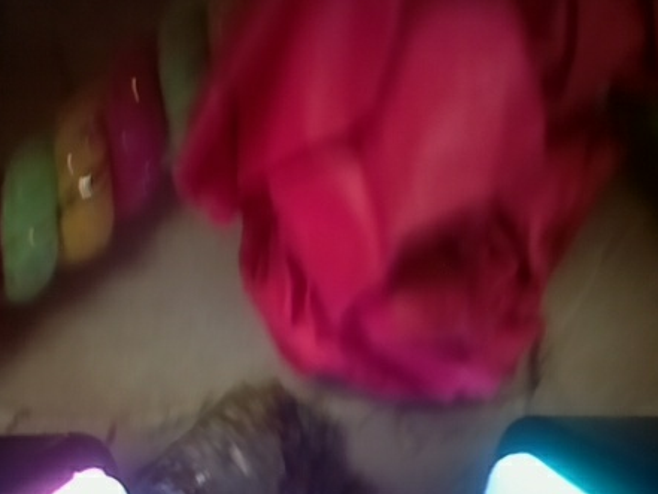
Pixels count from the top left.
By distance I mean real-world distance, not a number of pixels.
From the spot at (199, 336) to the spot at (406, 414) it is 3.9 cm.
Measured from the camera, the spot at (625, 349) is 9.2 cm away.
The spot at (406, 414) lies at roughly 8.6 cm from the camera.
The estimated depth of the spot at (167, 206) from the camera is 8.9 cm.
The spot at (548, 297) lies at roughly 9.2 cm from the camera.
Measured from the camera, the spot at (32, 129) is 8.3 cm away.
From the viewpoint of this photo, the spot at (52, 67) is 8.4 cm away.
